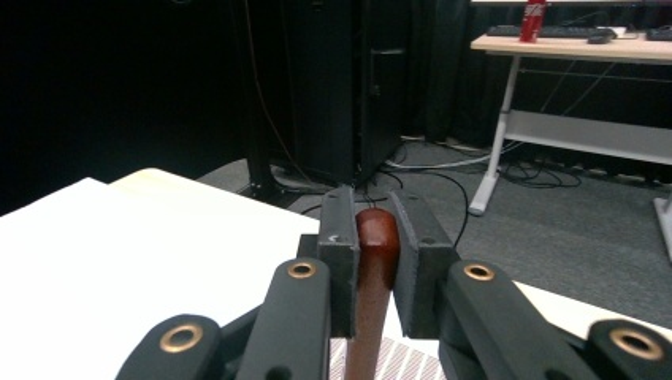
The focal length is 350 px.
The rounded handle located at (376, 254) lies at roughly 0.09 m from the camera.
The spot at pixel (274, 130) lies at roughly 1.58 m from the camera.
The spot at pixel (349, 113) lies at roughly 1.46 m from the camera.
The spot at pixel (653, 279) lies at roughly 1.25 m from the camera.
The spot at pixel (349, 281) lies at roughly 0.08 m from the camera.
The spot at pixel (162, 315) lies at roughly 0.32 m from the camera.
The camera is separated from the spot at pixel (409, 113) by 2.23 m.
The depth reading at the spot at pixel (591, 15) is 1.61 m.
